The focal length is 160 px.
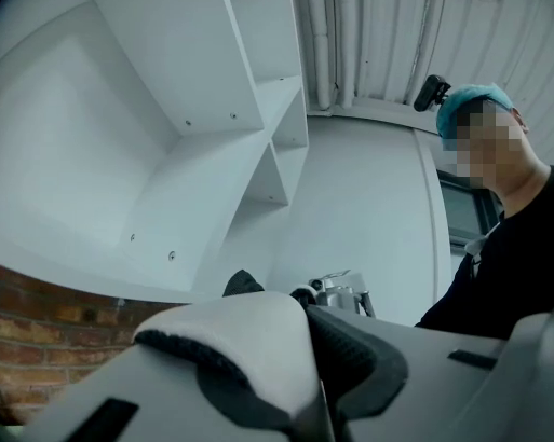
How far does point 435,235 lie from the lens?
2.110 feet

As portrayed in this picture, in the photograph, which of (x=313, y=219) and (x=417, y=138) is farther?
(x=417, y=138)

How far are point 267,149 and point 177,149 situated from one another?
213 mm

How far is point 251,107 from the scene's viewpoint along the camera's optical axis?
0.262 m

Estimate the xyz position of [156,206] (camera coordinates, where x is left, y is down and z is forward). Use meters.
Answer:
(0.228, -0.028, 0.278)

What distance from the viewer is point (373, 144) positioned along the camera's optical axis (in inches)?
39.92

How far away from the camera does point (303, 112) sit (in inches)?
20.69

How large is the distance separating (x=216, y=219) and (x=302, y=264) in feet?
1.986

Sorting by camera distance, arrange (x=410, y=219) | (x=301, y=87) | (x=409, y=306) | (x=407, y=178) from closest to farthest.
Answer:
(x=301, y=87) < (x=409, y=306) < (x=410, y=219) < (x=407, y=178)

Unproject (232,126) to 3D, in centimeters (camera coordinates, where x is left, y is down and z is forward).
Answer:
(9.5, -19.4, 31.2)

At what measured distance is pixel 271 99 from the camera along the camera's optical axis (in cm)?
37.1

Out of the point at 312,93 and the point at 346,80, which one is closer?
the point at 346,80

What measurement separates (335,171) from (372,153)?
13.06 inches

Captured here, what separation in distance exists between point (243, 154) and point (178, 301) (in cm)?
24.7

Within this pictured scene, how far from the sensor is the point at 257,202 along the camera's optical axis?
1.881ft

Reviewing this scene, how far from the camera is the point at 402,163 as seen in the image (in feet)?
2.937

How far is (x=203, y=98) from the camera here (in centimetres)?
26.5
